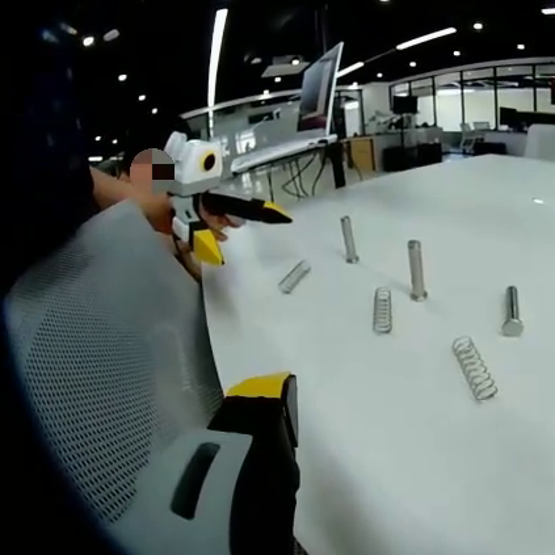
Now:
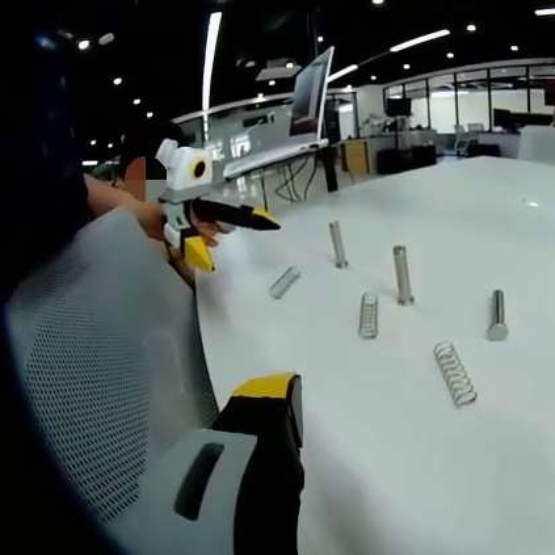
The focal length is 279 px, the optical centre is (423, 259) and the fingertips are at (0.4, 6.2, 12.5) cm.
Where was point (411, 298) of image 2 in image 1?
[424, 293]
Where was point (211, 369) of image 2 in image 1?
[218, 364]
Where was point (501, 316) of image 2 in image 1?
[516, 312]
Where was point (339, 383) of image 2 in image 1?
[352, 379]
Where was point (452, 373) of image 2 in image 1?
[471, 368]
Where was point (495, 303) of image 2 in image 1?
[509, 299]
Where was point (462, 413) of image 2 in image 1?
[480, 409]
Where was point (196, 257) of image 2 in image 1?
[205, 251]
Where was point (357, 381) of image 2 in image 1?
[371, 376]
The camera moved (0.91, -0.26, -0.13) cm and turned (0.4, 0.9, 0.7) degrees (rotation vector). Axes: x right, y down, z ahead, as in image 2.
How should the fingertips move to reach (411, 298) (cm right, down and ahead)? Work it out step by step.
In image 1: (424, 293)
Lens distortion: small
Corrected for the turn = (424, 293) rotated by (-0.4, -0.9, -0.7) degrees = (420, 295)
Shift in x = 420 − 411 = 9 px, too small to triangulate
Estimated depth ≈ 27.1 cm
Right of the camera = (x − centre x) × depth ÷ focal length = (411 − 423) × 27.1 ÷ 279 = -1.2 cm
Down from the camera = (y − centre y) × depth ÷ focal length = (298 − 259) × 27.1 ÷ 279 = 3.8 cm
From the fingertips = (right, down, depth) − fingertips = (-1.2, 3.8, 27.1) − (0.4, 6.2, 12.5) = (-1.6, -2.4, 14.6) cm
Is that point where the fingertips would close? no
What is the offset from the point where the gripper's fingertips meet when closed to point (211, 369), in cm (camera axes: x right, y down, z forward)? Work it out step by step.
In image 1: (218, 364)
Lens distortion: too large to triangulate
Estimated depth ≈ 19.0 cm
Right of the camera ≈ -19.8 cm
Down from the camera ≈ 10.3 cm
From the fingertips = (right, down, depth) − fingertips = (-19.8, 10.3, 19.0) − (0.4, 6.2, 12.5) = (-20.2, 4.1, 6.5) cm
Is that point where the fingertips would close? no
